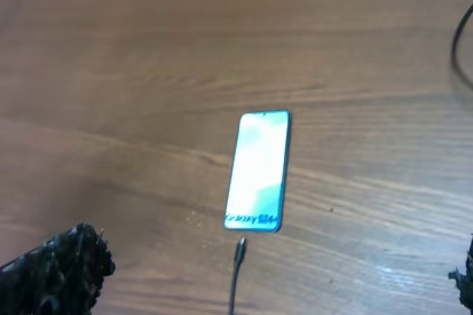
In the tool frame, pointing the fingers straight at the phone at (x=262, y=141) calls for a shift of 4 centimetres to the left and 17 centimetres down.
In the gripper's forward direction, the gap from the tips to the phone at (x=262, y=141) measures 37 centimetres.
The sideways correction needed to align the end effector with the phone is 4 centimetres to the left.
